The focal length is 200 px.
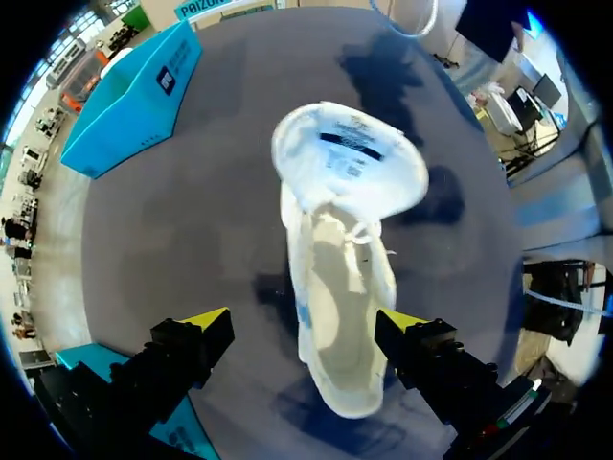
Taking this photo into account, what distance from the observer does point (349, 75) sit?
0.954 ft

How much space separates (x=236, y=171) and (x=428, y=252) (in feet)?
0.941

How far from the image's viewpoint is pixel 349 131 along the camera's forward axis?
0.085m

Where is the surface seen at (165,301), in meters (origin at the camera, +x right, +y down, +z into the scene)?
(-0.207, 0.099, 0.237)

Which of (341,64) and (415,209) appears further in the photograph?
(341,64)

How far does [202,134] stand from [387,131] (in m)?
0.317

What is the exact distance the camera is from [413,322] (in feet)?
0.247

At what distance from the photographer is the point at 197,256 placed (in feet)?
0.807

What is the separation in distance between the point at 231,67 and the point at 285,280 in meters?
0.453

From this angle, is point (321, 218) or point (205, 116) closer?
point (321, 218)

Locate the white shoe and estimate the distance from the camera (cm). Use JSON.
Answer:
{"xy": [334, 239], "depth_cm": 22.2}

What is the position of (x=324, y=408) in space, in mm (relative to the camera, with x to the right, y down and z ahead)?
(27, 242, 203)

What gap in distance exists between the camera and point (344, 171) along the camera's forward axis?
125 millimetres

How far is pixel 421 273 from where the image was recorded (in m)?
0.230

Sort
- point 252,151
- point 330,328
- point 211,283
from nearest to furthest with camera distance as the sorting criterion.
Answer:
point 330,328
point 211,283
point 252,151

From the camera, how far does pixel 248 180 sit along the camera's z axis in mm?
260

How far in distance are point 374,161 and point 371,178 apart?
16mm

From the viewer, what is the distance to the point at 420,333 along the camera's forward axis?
6.3 centimetres
